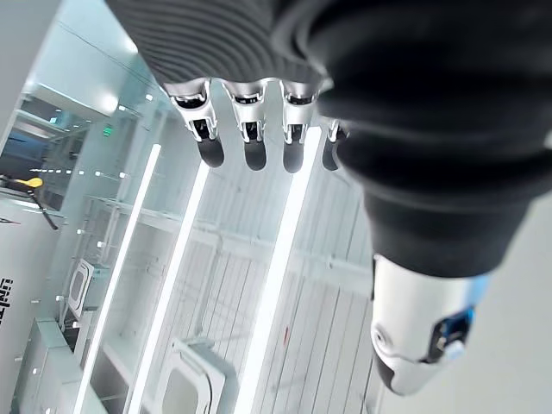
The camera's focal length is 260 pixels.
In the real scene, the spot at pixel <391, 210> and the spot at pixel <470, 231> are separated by 0.015 m, point to point.
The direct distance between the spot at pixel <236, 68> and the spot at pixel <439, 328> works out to 0.081 m.
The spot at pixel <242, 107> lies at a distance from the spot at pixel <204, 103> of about 0.041 m.
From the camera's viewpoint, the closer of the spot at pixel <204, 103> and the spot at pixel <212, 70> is the spot at pixel <212, 70>.
